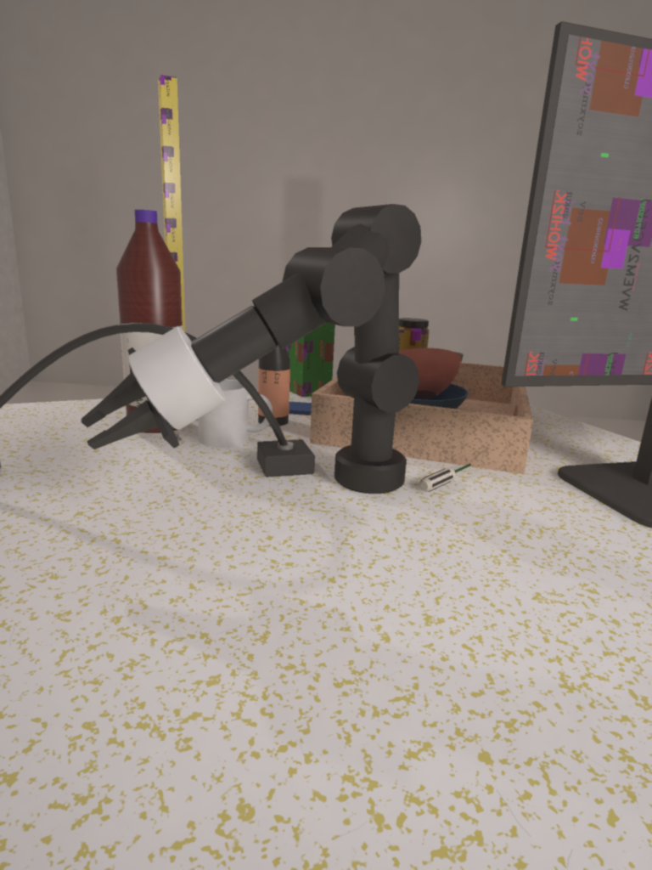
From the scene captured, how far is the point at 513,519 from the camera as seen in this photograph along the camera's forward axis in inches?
22.92

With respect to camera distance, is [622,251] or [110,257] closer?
[622,251]

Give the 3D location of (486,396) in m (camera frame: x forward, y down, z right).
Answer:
(1.080, -0.078, 0.322)

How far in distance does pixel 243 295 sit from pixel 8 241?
161.2cm

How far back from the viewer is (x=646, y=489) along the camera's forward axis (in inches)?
25.80

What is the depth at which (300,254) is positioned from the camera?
0.49m

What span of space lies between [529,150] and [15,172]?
3304mm

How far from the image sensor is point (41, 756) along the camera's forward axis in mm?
285

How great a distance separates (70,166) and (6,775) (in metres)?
4.05

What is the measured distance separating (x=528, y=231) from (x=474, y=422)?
267 millimetres

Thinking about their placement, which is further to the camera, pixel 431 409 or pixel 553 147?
pixel 431 409

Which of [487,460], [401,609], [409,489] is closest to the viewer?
[401,609]

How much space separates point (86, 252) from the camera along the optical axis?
12.035 feet

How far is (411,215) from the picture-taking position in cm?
54.3

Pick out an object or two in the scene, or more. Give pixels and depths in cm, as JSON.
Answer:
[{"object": "tile", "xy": [300, 408], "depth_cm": 94.7}, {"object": "bottle", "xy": [275, 383], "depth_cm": 84.1}]

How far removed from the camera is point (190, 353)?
0.45 meters

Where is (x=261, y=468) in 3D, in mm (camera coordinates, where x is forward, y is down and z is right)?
(679, 42, -81)

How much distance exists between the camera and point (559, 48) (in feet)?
1.53
